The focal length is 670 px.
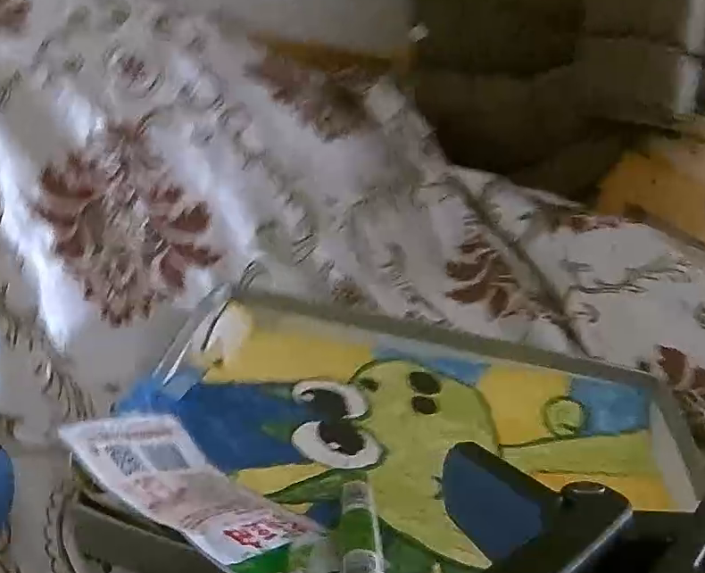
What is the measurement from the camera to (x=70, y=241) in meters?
0.482

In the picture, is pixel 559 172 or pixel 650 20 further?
pixel 559 172

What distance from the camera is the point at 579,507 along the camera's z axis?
0.093 metres

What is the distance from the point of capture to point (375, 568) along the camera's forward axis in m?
0.277

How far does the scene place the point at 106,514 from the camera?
28.0cm

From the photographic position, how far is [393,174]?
0.724m

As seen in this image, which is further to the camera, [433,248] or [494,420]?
[433,248]

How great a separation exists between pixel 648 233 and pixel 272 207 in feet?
1.241

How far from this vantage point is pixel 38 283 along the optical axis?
0.438 metres

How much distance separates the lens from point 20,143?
1.646 ft

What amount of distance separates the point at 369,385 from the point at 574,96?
466 mm

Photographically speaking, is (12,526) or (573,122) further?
(573,122)

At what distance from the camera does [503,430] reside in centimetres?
45.9

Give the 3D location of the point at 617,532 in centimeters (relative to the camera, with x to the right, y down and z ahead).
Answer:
(3.9, 3.4, 8.5)

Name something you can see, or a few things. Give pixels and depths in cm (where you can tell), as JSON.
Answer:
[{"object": "shallow tray", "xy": [676, 432], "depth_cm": 44.5}, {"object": "blue packet", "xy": [172, 387], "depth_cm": 40.0}, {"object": "small clear tube", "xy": [361, 552]}]

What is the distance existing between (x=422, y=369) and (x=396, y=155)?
338 millimetres

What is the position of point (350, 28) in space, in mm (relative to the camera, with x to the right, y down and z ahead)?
(8, -456, 1125)
